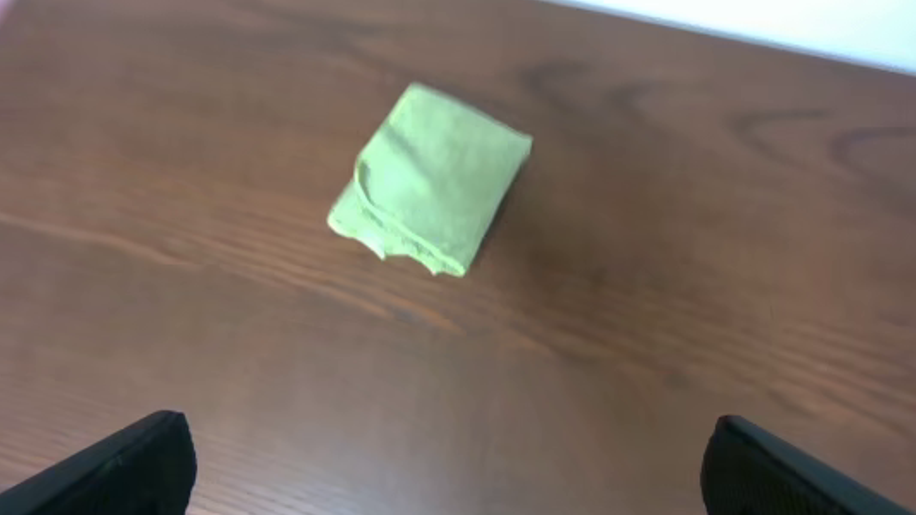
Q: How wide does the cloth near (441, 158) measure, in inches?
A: My estimate is 4.5 inches.
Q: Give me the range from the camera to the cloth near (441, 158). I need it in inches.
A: The cloth near (441, 158) sits about 17.8 inches away.
